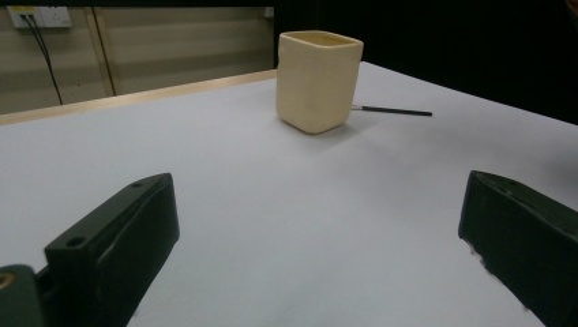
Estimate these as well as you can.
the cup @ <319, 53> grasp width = 10 centimetres
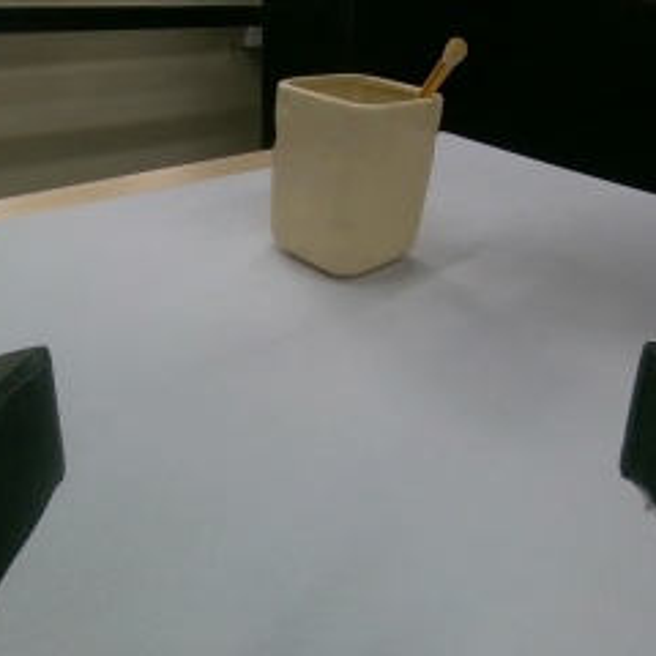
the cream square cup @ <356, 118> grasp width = 10 centimetres
